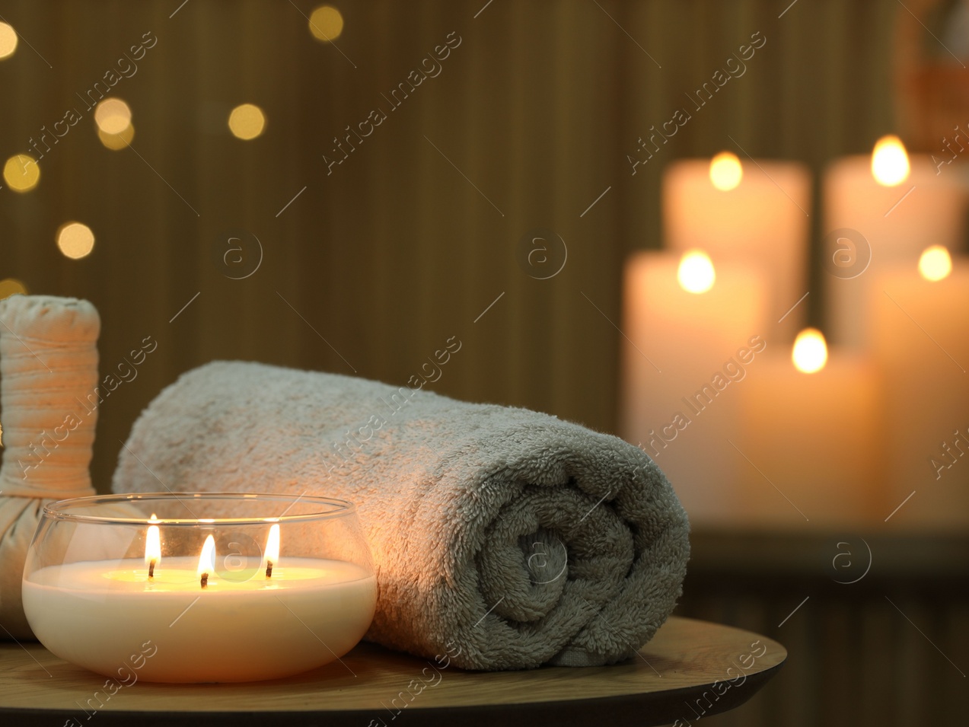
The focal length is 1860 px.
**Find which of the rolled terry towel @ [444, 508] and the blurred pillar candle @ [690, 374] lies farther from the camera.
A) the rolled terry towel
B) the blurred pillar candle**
B)

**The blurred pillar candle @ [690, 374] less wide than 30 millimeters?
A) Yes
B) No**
B)

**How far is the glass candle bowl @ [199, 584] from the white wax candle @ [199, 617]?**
18 millimeters.

